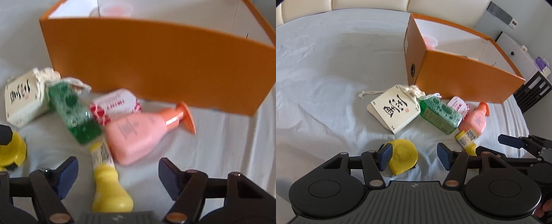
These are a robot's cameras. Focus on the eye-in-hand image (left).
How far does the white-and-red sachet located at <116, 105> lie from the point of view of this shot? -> approx. 0.240 metres
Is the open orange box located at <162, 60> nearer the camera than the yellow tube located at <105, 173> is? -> no
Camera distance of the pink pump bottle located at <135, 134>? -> approx. 0.197 metres
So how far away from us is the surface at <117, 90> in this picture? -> approx. 0.257 metres
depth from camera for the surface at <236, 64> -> approx. 0.199 metres
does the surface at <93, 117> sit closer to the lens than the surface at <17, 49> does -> yes
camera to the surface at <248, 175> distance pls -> approx. 0.207 metres
